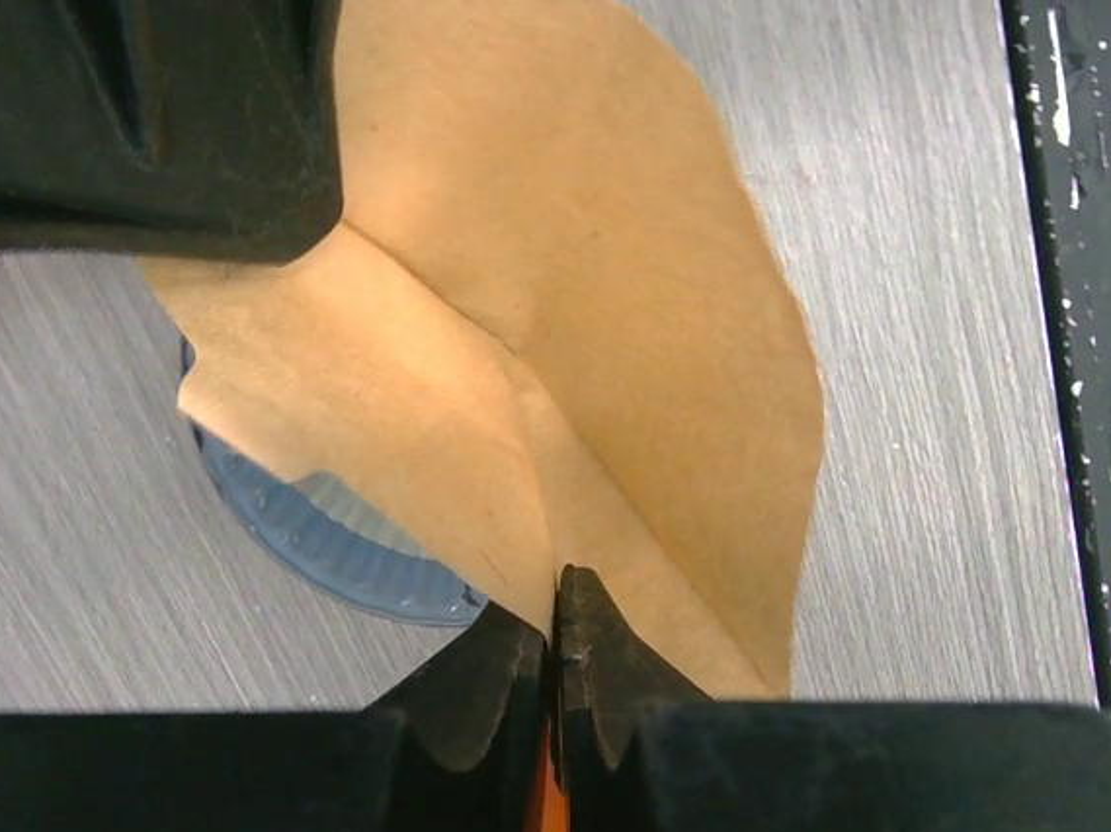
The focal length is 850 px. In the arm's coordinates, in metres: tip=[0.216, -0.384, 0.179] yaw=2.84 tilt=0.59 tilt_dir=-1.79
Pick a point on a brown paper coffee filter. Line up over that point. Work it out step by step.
Brown paper coffee filter: at (551, 467)
Spot straight below the gripper: (584, 399)
Offset right in the image ≈ 0.000 m
Offset up in the image ≈ 0.021 m (measured parallel to the ground, though from here the point appears below the landing spot)
Image right, in the arm's axes = (cos(yaw), sin(yaw)) = (cos(2.84), sin(2.84)) = (-0.955, 0.297)
Image up, in the arm's axes = (-sin(yaw), cos(yaw)) = (-0.297, -0.955)
Move = offset right × image right + offset up × image up = 0.000 × (-0.955, 0.297) + 0.021 × (-0.297, -0.955) = (-0.006, -0.020) m
Target = tip + move = (0.216, -0.384) + (-0.006, -0.020) = (0.210, -0.404) m
Length of the move = √((-0.006)² + (-0.020)²) = 0.021 m
Lined up before moving (within 0.02 m)? 0.021 ≥ 0.02, so no
